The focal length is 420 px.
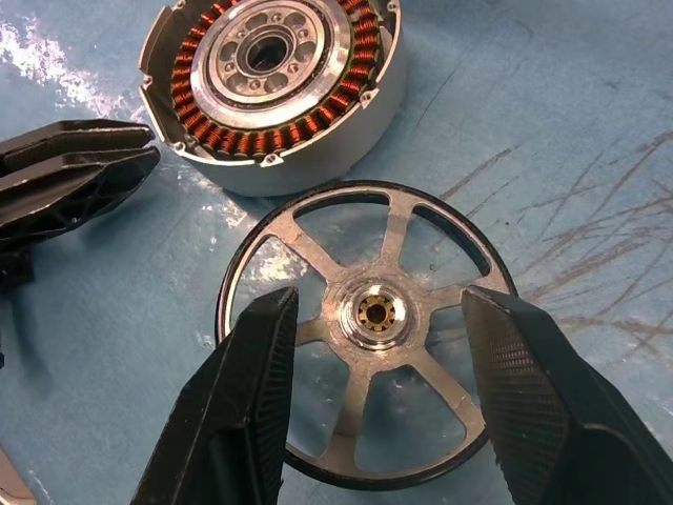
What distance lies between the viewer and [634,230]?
5.05 inches

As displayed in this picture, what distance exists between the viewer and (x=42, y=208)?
0.145 meters

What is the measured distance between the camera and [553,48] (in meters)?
0.151

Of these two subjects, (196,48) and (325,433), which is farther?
(196,48)

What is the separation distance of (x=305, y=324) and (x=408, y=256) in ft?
0.141

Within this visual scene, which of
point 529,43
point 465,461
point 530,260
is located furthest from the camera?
point 529,43

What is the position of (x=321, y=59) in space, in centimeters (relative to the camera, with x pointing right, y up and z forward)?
(-0.3, 6.7, 14.1)

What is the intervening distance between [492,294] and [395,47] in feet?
0.282

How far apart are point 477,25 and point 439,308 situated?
0.115 m

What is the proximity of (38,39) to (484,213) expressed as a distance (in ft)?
0.823

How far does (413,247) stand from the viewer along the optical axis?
0.143 meters

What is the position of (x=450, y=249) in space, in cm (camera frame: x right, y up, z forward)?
(4.0, 0.1, 14.0)

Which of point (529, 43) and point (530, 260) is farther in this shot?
point (529, 43)

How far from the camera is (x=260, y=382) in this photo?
6.6 cm

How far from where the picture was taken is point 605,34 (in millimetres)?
148

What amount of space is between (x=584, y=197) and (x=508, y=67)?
5.7cm

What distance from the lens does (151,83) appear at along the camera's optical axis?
0.498ft

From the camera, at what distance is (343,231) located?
151mm

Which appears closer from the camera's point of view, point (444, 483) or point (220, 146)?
point (444, 483)

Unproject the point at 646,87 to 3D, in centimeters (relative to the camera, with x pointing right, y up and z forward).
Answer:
(10.8, 5.7, 13.9)

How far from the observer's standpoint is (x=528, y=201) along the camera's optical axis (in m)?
0.139

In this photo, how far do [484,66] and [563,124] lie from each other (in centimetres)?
3.7

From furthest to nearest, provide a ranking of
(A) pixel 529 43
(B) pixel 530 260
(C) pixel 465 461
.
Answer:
1. (A) pixel 529 43
2. (B) pixel 530 260
3. (C) pixel 465 461
